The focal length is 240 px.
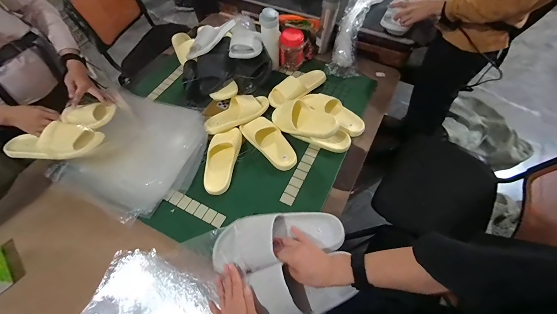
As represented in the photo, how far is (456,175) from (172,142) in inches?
45.10

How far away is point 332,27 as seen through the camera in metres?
1.033

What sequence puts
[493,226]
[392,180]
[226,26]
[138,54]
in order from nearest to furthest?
1. [226,26]
2. [392,180]
3. [493,226]
4. [138,54]

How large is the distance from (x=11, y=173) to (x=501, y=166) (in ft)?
8.117

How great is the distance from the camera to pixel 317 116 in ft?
2.531

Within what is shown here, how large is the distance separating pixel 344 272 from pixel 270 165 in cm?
43.0

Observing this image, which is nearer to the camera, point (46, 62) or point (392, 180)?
point (46, 62)

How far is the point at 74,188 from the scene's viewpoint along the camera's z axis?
78.6 cm

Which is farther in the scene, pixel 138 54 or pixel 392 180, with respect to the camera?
pixel 138 54

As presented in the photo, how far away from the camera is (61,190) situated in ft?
2.528

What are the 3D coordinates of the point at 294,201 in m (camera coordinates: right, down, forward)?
(0.048, 0.133, 0.727)

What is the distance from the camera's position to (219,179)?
759mm

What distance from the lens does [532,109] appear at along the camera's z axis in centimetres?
198.0

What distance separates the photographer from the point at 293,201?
727mm

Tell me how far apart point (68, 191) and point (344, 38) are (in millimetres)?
1142

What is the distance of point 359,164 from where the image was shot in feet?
2.651

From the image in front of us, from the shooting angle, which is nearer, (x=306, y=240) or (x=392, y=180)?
(x=306, y=240)

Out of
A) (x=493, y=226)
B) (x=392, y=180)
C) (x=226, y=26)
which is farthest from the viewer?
(x=493, y=226)

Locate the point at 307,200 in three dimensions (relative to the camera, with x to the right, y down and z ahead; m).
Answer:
(0.085, 0.129, 0.730)

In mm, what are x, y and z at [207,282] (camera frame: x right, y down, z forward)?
(-174, 305, 599)

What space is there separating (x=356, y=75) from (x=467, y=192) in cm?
67.2

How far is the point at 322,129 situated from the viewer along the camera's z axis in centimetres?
73.3

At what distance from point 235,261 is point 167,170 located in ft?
1.308
